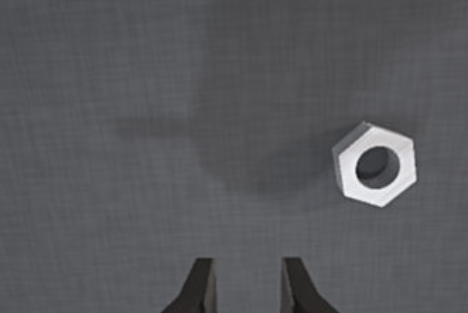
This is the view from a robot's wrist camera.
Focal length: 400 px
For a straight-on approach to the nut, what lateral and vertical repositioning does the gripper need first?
6.5 centimetres to the right, 1.6 centimetres up
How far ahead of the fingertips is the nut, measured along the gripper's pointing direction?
7.1 centimetres
